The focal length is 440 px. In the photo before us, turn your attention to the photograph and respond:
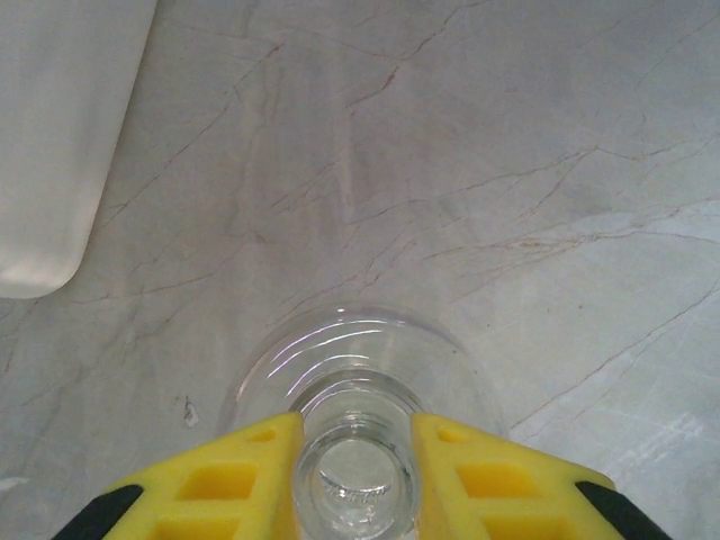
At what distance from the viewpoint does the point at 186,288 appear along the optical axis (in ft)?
0.583

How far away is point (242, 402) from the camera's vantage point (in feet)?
0.546

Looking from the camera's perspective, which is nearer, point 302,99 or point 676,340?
point 676,340

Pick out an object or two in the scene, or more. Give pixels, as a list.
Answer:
- clear glass flask (358, 361)

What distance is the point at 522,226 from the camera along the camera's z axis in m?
0.172

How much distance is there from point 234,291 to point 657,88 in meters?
0.191

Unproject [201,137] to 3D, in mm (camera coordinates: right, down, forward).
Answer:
(-66, -58, 191)

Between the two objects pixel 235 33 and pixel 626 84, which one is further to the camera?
pixel 235 33

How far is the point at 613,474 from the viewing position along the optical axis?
0.151 m

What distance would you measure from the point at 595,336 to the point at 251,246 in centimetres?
13.6

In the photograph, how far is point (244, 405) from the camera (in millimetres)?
166

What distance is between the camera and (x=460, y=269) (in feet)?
0.559

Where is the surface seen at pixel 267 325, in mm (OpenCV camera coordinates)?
(-34, 21, 172)

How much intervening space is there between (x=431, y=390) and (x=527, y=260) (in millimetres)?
62

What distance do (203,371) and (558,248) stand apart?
0.145m

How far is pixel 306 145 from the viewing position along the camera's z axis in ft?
0.611

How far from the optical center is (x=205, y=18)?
20.4 cm

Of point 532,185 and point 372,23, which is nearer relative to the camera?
point 532,185
